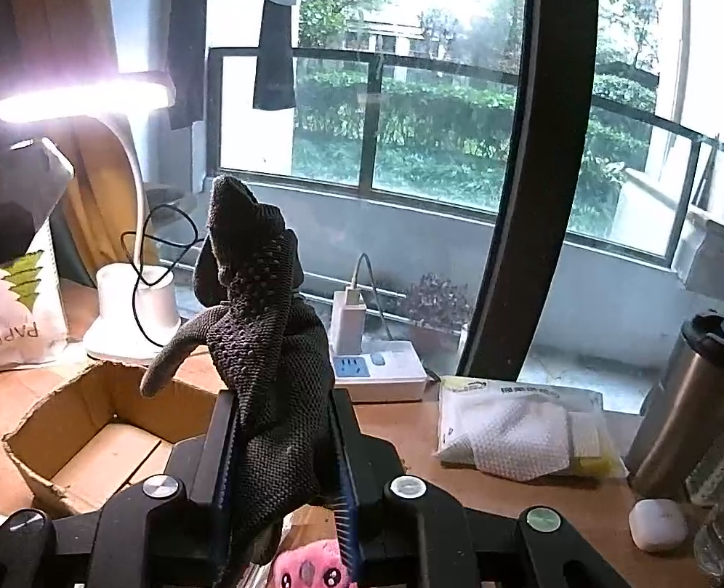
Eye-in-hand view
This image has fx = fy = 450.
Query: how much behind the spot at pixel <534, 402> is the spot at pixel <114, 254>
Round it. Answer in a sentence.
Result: From the camera, the spot at pixel <114, 254> is more distant than the spot at pixel <534, 402> by 9 cm.
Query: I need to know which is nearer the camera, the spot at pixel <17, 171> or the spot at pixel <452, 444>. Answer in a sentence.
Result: Between the spot at pixel <17, 171> and the spot at pixel <452, 444>, the one that comes first in depth is the spot at pixel <17, 171>.
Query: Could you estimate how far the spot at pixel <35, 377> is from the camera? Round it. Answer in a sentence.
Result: The spot at pixel <35, 377> lies at roughly 37 cm from the camera.
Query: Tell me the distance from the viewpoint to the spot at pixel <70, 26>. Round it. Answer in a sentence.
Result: The spot at pixel <70, 26> is at a depth of 32 cm.
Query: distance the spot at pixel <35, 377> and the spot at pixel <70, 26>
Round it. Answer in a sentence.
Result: The spot at pixel <35, 377> and the spot at pixel <70, 26> sit about 37 cm from each other.
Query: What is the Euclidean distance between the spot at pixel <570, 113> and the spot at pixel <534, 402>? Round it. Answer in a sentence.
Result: The spot at pixel <570, 113> and the spot at pixel <534, 402> sit about 29 cm from each other.
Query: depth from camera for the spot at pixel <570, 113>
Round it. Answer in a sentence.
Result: The depth of the spot at pixel <570, 113> is 40 cm.
